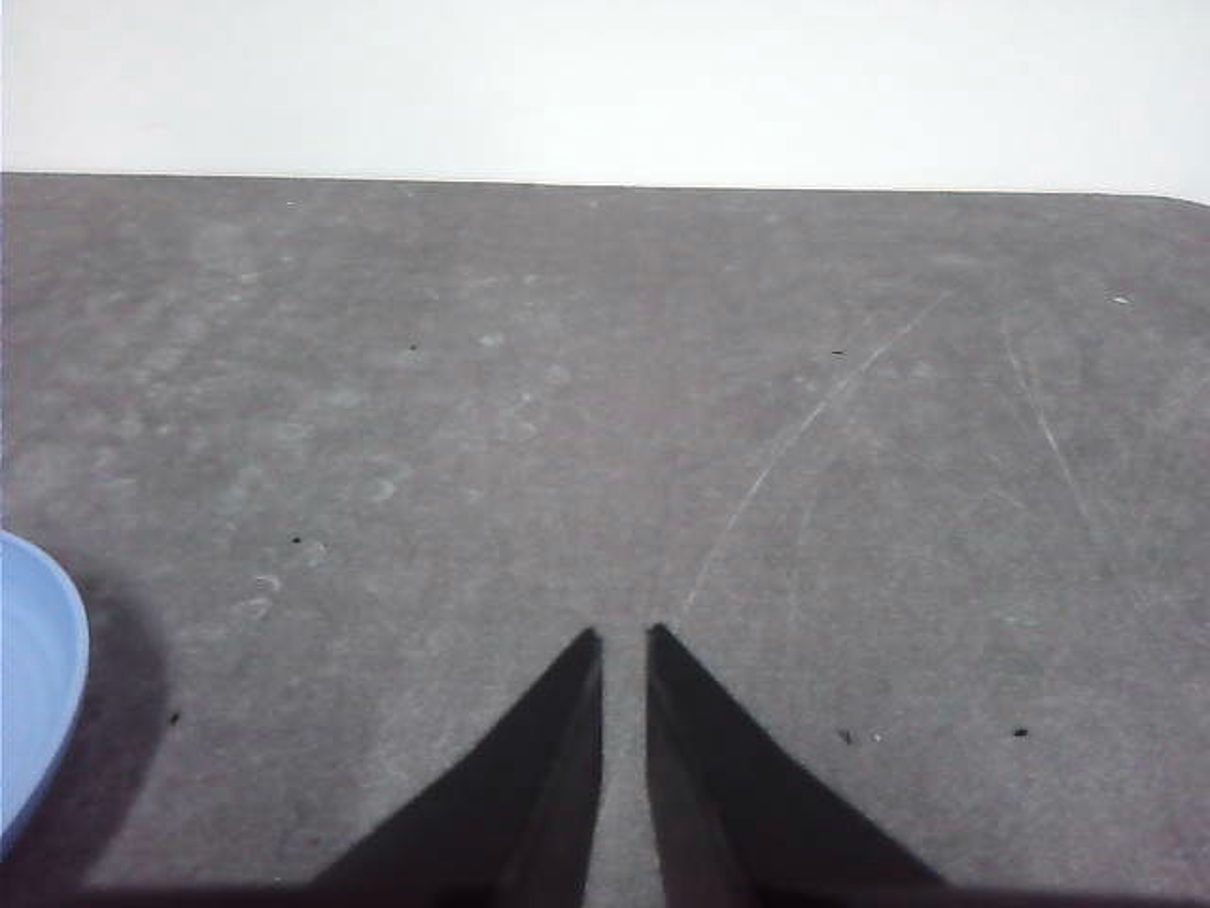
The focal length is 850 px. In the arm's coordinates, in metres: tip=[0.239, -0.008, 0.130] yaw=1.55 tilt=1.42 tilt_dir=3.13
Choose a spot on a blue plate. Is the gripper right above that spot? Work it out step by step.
Blue plate: pixel (33, 681)
Where the gripper would land: below the picture
Offset right in the picture ≈ -0.175 m
Offset up in the picture ≈ 0.090 m
Picture right, in the arm's axes = (cos(yaw), sin(yaw)) = (cos(1.55), sin(1.55)) = (0.021, 1.000)
Picture up, in the arm's axes = (-sin(yaw), cos(yaw)) = (-1.000, 0.021)
Move = offset right · picture right + offset up · picture up = -0.175 · (0.021, 1.000) + 0.090 · (-1.000, 0.021) = (-0.094, -0.173) m
Target = tip + move = (0.239, -0.008) + (-0.094, -0.173) = (0.145, -0.181) m
Length of the move = √((-0.094)² + (-0.173)²) = 0.197 m
Lined up (within 0.02 m)? 0.197 ≥ 0.02, so no
